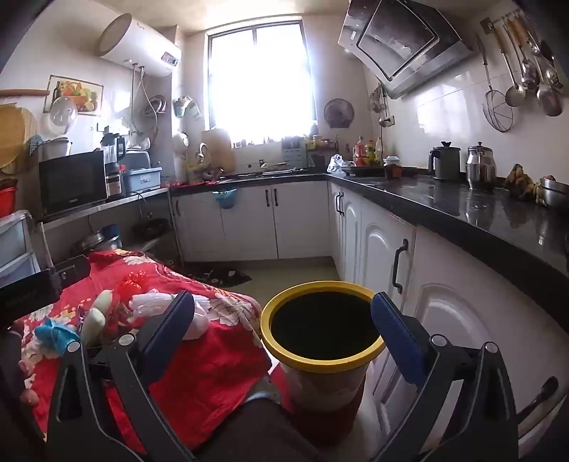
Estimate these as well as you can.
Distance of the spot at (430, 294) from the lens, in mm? 300 millimetres
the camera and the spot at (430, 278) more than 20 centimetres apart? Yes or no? yes
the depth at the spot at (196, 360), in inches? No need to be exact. 10 inches
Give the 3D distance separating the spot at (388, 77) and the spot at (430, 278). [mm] 1422 millimetres
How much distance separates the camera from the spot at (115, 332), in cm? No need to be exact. 26 centimetres
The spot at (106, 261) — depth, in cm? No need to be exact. 59 centimetres
